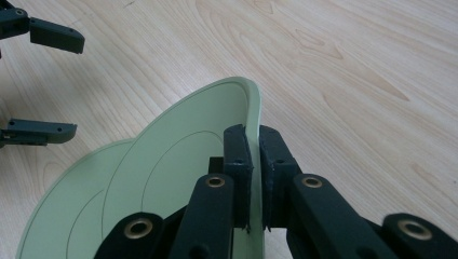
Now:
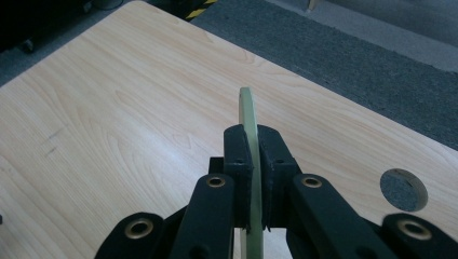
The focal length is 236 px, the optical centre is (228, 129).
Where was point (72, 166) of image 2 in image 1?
[149, 17]
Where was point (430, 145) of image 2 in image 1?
out of view
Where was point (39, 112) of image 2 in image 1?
out of view
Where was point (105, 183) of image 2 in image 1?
[180, 33]
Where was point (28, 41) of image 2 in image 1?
out of view
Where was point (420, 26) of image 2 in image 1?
out of view
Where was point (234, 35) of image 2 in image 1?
out of view
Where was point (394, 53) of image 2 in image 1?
out of view
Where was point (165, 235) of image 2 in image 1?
on the gripper
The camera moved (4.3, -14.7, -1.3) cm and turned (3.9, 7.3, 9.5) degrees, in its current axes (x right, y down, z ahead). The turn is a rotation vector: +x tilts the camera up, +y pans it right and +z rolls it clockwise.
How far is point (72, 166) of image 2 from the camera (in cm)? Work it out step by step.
Same point in image 1: (149, 17)
Lens distortion: small
With the camera's turn undone = (149, 17) rotated by (-3.9, -7.3, -9.5) degrees = (100, 48)
Shift in y = 48 − 166 = -118 px
Pixels from centre = 48 − 129 = -81 px
Depth = (focal length × move down − pixels from centre × move ahead) ÷ shift = (236 × (-14.7) − (-81) × (-1.3)) ÷ (-118) = (-3469.2 − 105.3) ÷ (-118) = -3574.5 ÷ (-118) = 30.3 cm
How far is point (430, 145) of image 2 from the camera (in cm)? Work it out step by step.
Same point in image 1: out of view, so can't triangulate
Estimated depth ≈ 29.1 cm
